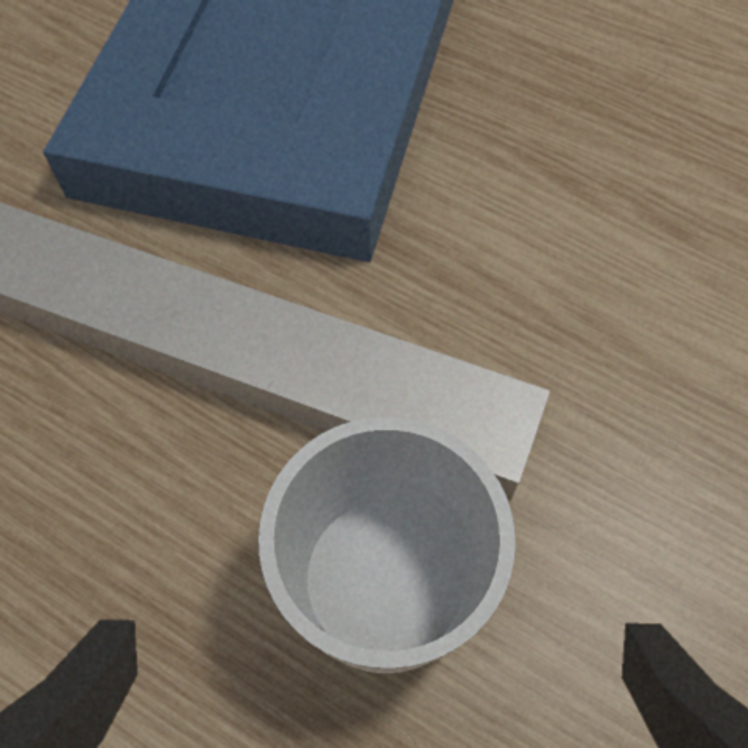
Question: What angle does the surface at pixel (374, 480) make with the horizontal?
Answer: 83°

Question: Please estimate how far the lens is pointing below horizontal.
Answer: 63°

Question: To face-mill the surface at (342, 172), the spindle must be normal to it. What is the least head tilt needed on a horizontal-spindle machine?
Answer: 90°

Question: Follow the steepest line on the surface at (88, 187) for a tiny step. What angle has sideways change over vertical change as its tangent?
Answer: 0°

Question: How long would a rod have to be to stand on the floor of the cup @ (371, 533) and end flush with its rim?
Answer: 4.1cm

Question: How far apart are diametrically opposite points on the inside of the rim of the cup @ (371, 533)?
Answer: 5.1cm

